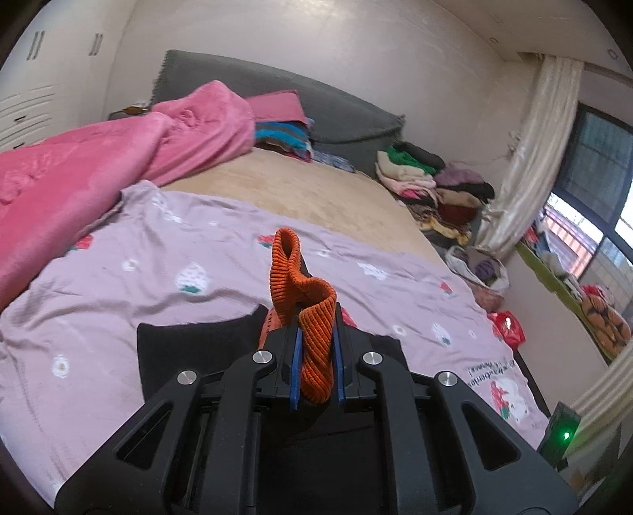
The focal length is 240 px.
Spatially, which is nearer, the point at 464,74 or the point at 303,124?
the point at 303,124

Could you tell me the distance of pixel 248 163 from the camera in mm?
1115

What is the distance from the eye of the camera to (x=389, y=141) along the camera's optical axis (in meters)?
1.91

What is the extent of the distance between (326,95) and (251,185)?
1.34 metres

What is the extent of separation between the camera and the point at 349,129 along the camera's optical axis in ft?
5.96

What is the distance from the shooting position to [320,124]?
1758 millimetres

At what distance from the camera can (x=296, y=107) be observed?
1.51 meters

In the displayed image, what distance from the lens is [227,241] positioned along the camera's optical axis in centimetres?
50.4

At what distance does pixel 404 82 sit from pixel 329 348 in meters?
2.48

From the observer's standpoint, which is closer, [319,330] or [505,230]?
[319,330]

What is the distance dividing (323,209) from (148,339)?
2.620ft

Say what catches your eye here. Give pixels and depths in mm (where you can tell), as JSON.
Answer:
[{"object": "grey headboard", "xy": [316, 102], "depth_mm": 1693}, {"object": "pink blanket", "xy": [99, 166]}, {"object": "curtain", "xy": [530, 159]}]

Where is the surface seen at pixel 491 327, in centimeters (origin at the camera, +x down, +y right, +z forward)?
(25.0, 58.5, 62.9)

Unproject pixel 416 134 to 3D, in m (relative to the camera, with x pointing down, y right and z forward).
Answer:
(-1.149, 0.982, 2.040)

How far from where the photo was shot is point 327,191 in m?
1.17

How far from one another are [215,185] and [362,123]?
5.004 ft

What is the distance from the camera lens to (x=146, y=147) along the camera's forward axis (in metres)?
0.55
